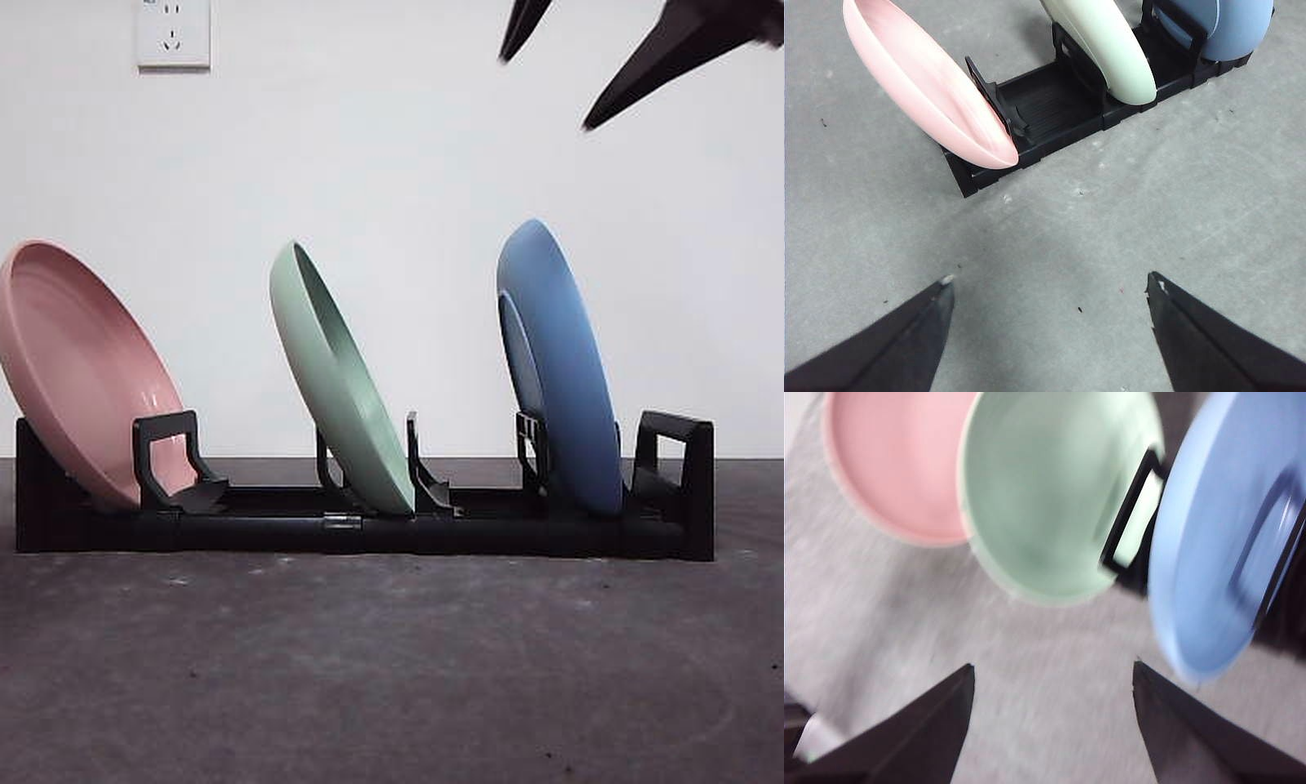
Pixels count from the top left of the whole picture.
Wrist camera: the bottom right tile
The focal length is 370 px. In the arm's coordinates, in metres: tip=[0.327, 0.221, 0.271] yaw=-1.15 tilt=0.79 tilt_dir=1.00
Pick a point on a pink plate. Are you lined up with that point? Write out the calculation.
Pink plate: at (899, 464)
Going straight down, the gripper lands at: (1179, 684)
Gap right in the image ≈ -0.237 m
Gap up in the image ≈ 0.213 m
Image right, in the arm's axes = (cos(yaw), sin(yaw)) = (cos(-1.15), sin(-1.15)) = (0.408, -0.913)
Image up, in the arm's axes = (-sin(yaw), cos(yaw)) = (0.913, 0.408)
Move = gap right · image right + gap up · image up = -0.237 · (0.408, -0.913) + 0.213 · (0.913, 0.408) = (0.098, 0.303) m
Goal = tip + move = (0.327, 0.221) + (0.098, 0.303) = (0.425, 0.524) m
Length of the move = √(0.098² + 0.303²) = 0.318 m
Lined up (within 0.02 m)? 0.318 ≥ 0.02, so no
